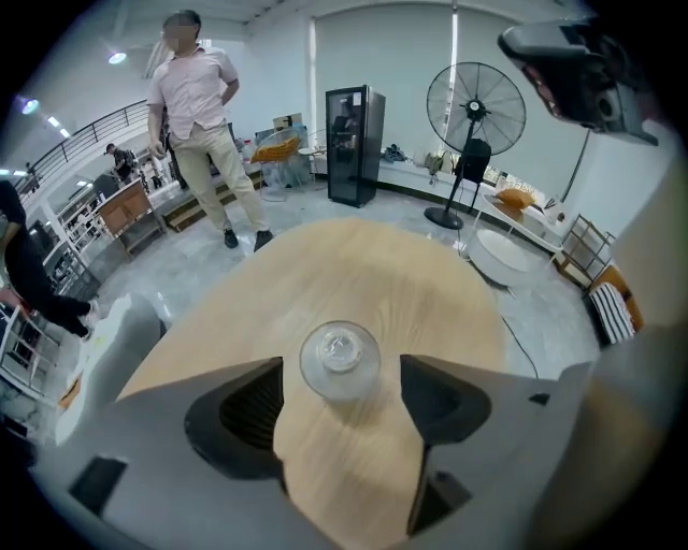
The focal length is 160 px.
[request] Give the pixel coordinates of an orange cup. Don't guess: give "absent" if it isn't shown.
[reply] absent
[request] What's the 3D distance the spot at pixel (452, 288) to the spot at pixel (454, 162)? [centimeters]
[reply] 216 cm
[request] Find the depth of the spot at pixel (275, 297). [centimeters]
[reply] 28 cm
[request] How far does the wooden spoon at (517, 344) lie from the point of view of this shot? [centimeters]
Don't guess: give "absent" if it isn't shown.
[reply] absent
